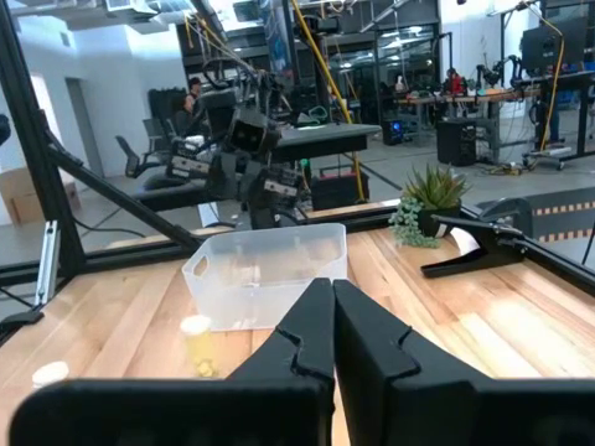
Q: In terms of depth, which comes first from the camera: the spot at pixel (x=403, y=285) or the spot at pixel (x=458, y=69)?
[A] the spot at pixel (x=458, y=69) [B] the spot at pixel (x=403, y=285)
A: B
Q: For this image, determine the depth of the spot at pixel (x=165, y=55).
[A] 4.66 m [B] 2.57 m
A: A
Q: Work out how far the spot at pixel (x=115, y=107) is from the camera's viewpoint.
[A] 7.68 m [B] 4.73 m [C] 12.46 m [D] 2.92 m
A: B
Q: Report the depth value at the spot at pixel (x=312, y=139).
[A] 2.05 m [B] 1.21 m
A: B
